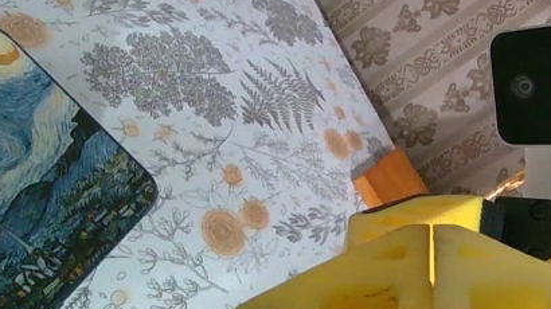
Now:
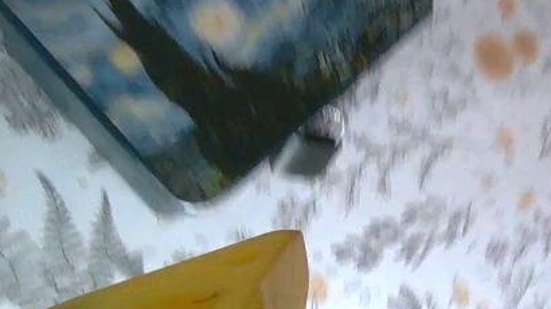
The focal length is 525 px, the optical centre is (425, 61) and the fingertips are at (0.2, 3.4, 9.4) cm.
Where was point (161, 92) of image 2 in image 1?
out of view
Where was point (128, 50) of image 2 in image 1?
out of view
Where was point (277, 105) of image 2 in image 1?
out of view
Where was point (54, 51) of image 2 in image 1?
out of view
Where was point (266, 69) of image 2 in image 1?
out of view
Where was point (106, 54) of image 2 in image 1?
out of view
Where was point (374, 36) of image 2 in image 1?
[89, 238]
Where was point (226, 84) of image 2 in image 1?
out of view
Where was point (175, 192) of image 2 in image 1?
out of view
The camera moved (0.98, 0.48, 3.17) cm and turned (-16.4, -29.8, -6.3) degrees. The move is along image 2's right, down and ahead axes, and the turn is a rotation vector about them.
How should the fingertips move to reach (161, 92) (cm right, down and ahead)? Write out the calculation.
Same point in image 1: out of view, so can't triangulate
Depth ≈ 20.8 cm
Right of the camera = (x - centre x) * depth / focal length = (161 - 425) * 20.8 / 525 = -10.5 cm
Down from the camera = (y - centre y) * depth / focal length = (92 - 61) * 20.8 / 525 = 1.2 cm
Offset = (right, down, depth) - fingertips = (-10.5, 1.2, 20.8) - (0.2, 3.4, 9.4) = (-10.7, -2.2, 11.4) cm
Between the fingers? no
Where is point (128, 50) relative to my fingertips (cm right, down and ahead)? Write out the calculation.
Same point in image 1: out of view, so can't triangulate
Depth ≈ 20.6 cm
Right of the camera = (x - centre x) * depth / focal length = (128 - 425) * 20.6 / 525 = -11.7 cm
Down from the camera = (y - centre y) * depth / focal length = (50 - 61) * 20.6 / 525 = -0.4 cm
Offset = (right, down, depth) - fingertips = (-11.7, -0.4, 20.6) - (0.2, 3.4, 9.4) = (-11.9, -3.8, 11.2) cm
Between the fingers? no
